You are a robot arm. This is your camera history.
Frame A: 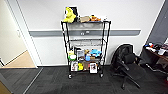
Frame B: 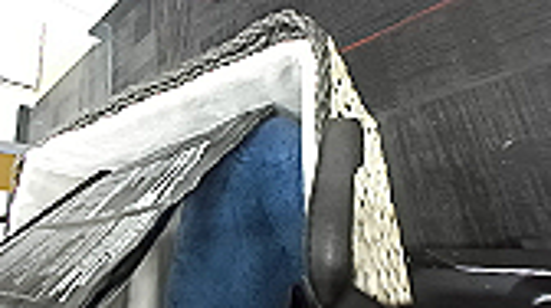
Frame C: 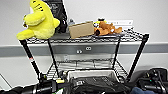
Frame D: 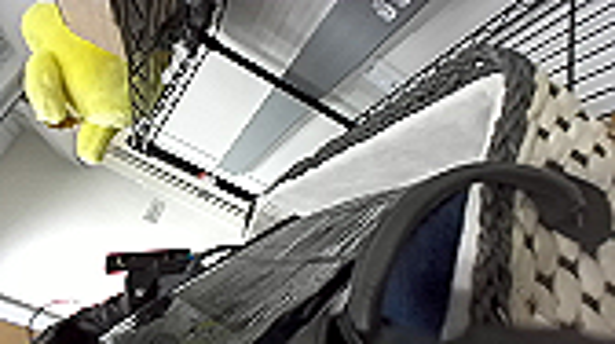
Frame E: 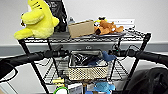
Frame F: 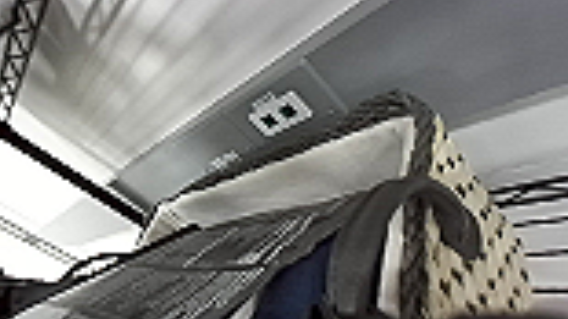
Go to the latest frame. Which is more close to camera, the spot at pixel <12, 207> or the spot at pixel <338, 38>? the spot at pixel <338, 38>
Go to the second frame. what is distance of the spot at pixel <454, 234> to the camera 2.2 feet
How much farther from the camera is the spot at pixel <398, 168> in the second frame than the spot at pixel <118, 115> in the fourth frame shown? 0.6 feet
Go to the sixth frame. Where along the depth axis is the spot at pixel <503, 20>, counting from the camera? 0.6 feet
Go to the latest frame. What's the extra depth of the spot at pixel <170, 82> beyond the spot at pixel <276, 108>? 0.3 feet
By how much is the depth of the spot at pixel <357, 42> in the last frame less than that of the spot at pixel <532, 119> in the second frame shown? 1.2 feet
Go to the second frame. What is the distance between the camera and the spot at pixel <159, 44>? 5.3 feet
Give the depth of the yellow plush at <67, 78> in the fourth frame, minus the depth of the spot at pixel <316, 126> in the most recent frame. 0.7 feet
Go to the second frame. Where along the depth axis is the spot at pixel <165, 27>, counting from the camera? 5.2 feet
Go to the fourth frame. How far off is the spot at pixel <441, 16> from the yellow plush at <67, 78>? 2.2 feet
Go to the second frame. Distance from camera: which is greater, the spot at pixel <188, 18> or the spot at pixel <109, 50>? the spot at pixel <109, 50>
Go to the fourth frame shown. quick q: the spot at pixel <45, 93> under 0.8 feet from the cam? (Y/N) N
